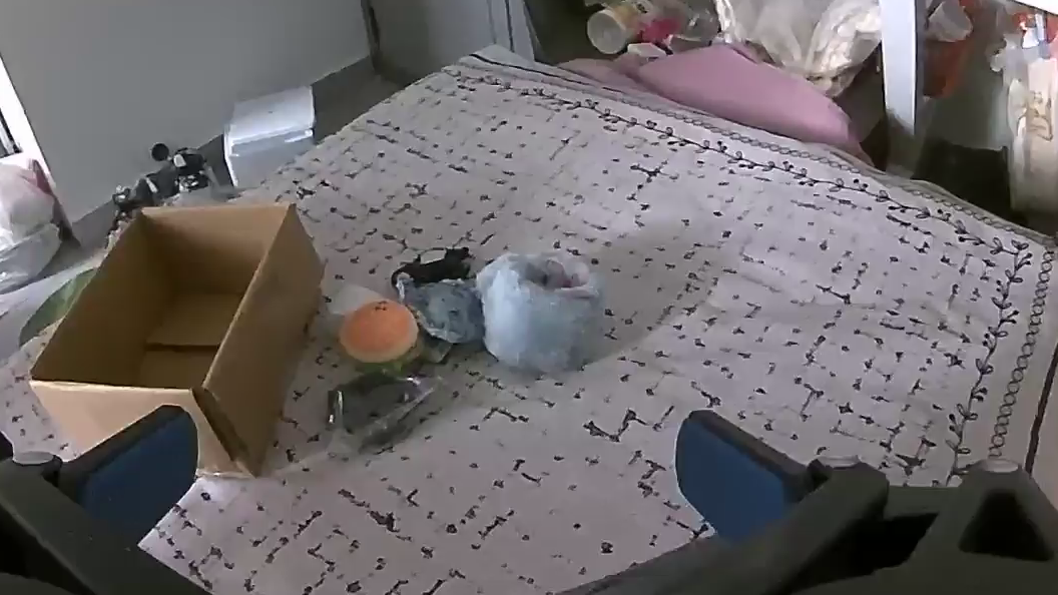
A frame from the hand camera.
- Measure the width of the orange round plush located at (x=376, y=335) from the image.
- around 0.056 m
- Please tell me the depth of the patterned bedspread located at (x=827, y=303) as seen from the camera.
- around 0.509 m
